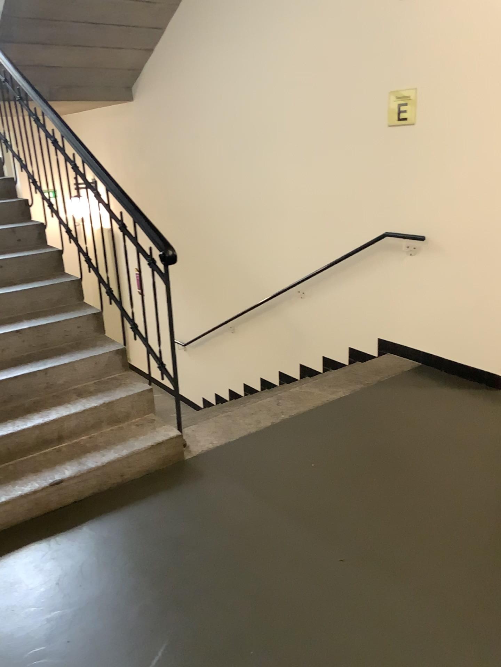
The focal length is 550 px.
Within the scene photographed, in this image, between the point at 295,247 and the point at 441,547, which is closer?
the point at 441,547

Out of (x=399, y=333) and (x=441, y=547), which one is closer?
(x=441, y=547)

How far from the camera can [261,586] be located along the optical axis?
6.46 feet

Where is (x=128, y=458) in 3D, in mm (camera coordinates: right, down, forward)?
(-578, 630, 2633)

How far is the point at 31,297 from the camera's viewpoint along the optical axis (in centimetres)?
339

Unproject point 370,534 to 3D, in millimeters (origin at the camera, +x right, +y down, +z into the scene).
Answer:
(484, 833, 2215)

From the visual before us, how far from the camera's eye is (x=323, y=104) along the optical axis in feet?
13.5

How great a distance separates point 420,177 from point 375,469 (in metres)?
1.95

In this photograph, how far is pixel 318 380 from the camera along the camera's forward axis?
3.72 metres

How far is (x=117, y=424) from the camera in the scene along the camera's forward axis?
283 centimetres

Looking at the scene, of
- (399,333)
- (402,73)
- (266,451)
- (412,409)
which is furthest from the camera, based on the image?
(399,333)

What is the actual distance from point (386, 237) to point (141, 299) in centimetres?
186

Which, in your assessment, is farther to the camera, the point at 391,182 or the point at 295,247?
the point at 295,247

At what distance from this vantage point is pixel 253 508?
2.41 meters

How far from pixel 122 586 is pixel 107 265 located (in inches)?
75.2

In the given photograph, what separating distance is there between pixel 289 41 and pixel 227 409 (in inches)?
114

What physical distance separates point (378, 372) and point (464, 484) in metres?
1.35

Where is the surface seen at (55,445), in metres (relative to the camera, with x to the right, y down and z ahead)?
(-0.94, 0.58, 2.68)

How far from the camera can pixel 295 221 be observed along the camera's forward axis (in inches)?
184

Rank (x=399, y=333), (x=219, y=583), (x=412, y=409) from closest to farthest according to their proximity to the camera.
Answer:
(x=219, y=583) → (x=412, y=409) → (x=399, y=333)

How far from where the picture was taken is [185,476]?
2666 mm

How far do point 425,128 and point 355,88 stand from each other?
0.67m

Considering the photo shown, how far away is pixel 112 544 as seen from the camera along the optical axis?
221 cm
